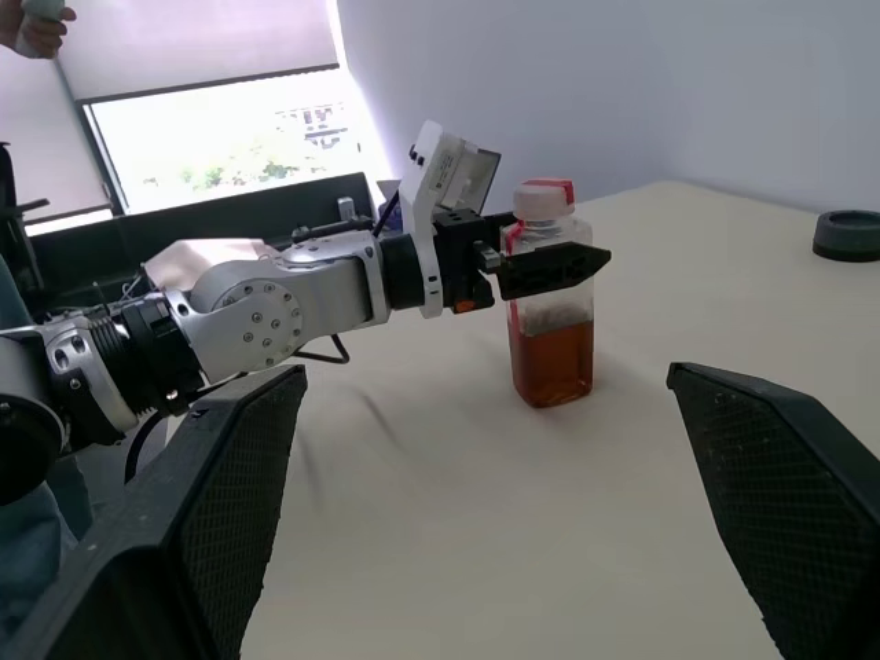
Give me the signed offset of the bottle from the camera along each of the axes x right, y down, z forward, in millimeters.
Answer: (81, -4, 371)
